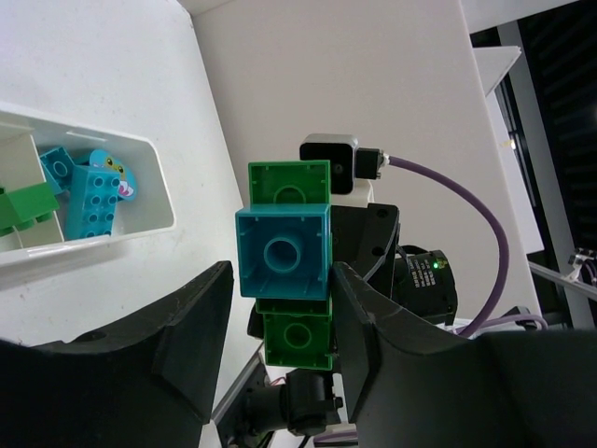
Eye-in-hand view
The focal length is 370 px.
The depth of the surface at 257,187 is 14.9 cm.
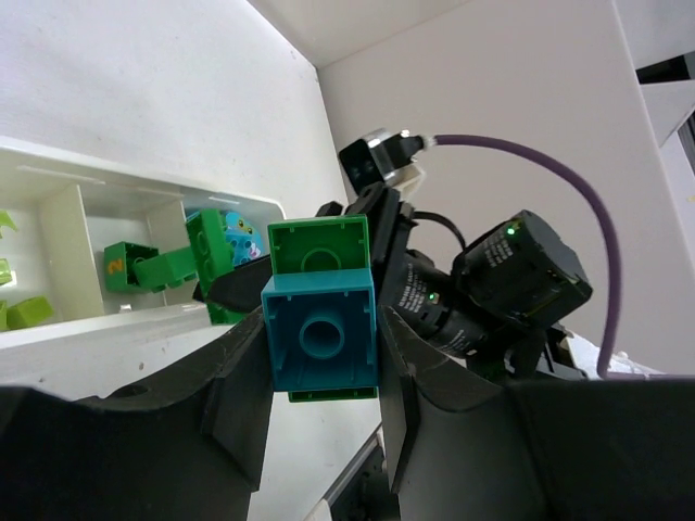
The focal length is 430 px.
The depth of the surface at 577,403 is 3.3 cm.
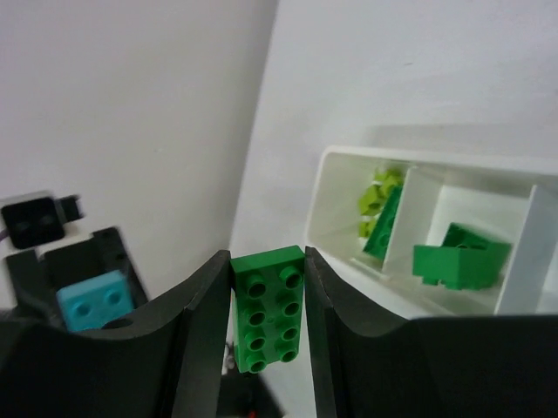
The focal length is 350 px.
The depth of the surface at 390,34 is 34.7 cm.
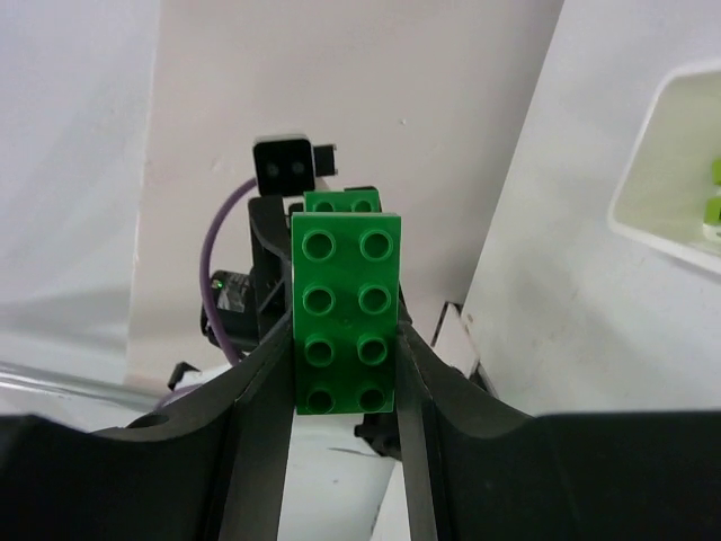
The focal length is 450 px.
The depth of the surface at 690,176 is 26.8 cm.
